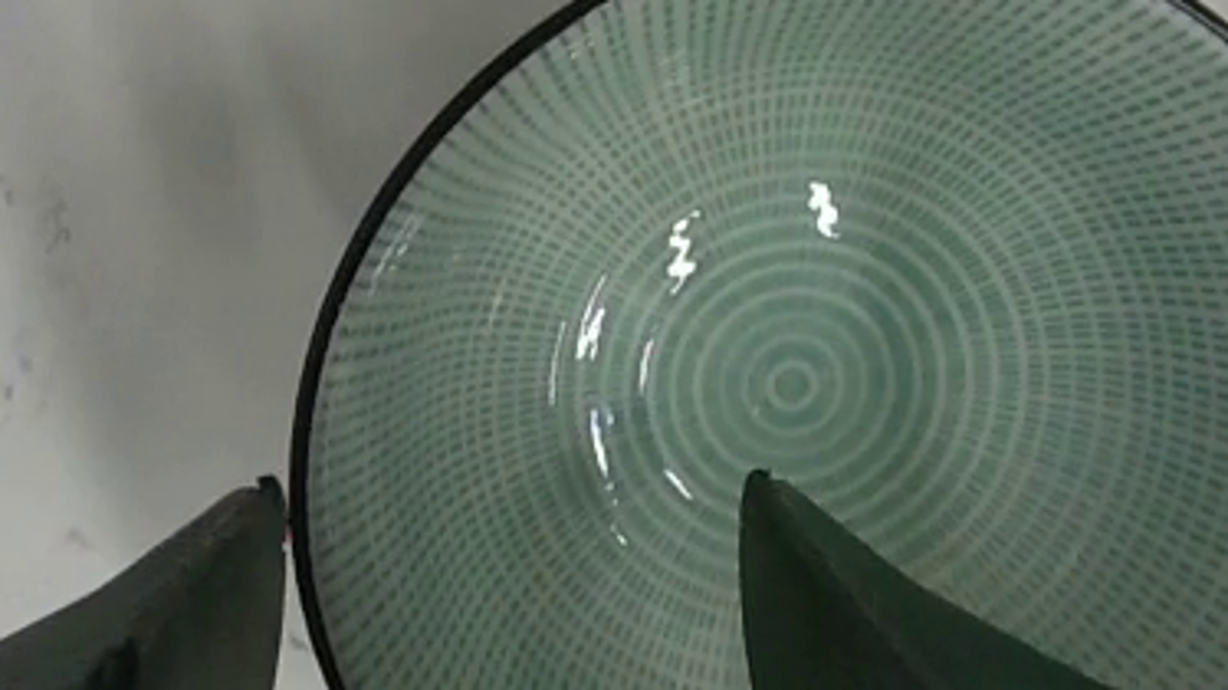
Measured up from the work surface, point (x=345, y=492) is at 5.4 cm.
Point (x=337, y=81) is 0.0 cm above the work surface.
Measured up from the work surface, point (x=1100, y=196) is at 3.3 cm.
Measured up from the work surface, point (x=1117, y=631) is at 3.9 cm.
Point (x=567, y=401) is 1.8 cm above the work surface.
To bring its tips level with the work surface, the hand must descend 3.5 cm.
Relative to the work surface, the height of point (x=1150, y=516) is 3.6 cm.
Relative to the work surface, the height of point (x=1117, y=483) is 3.1 cm.
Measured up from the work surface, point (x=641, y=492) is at 1.5 cm.
